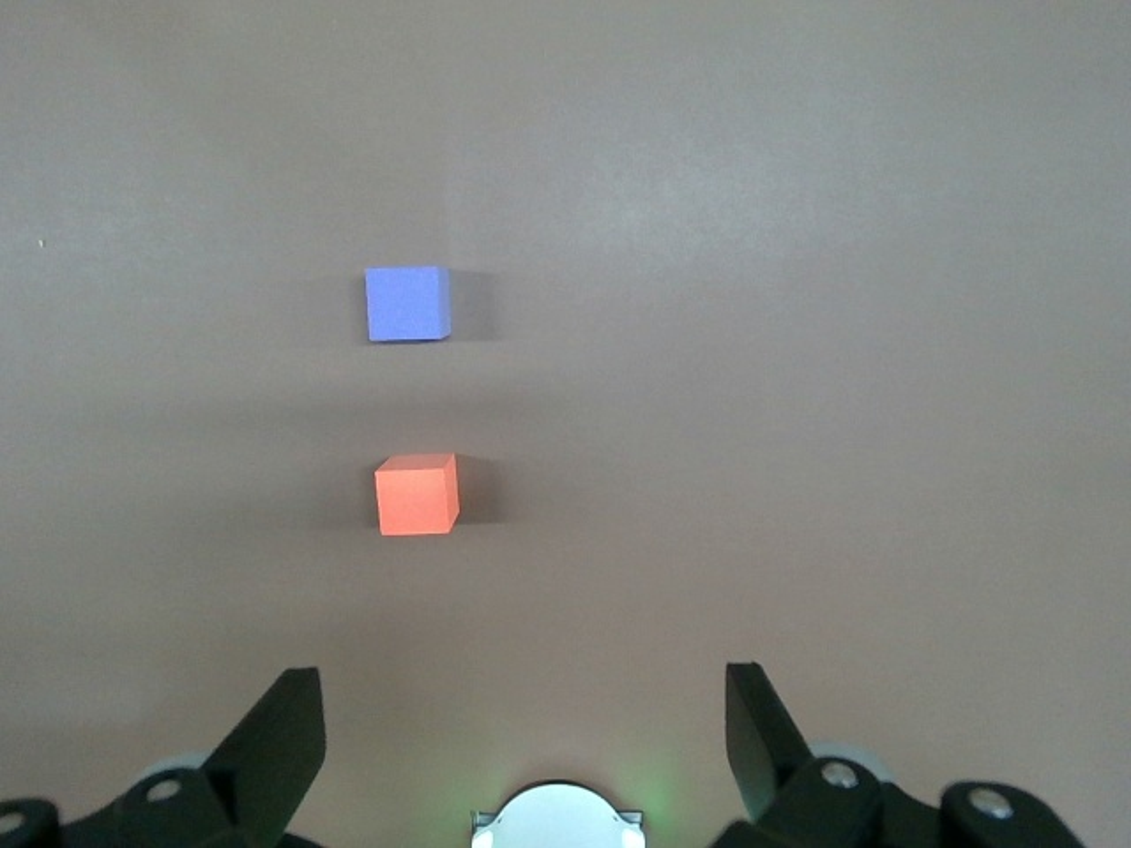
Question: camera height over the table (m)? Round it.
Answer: about 0.64 meters

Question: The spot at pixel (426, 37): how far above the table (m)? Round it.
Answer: about 0.00 meters

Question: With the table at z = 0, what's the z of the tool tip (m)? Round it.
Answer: about 0.49 meters

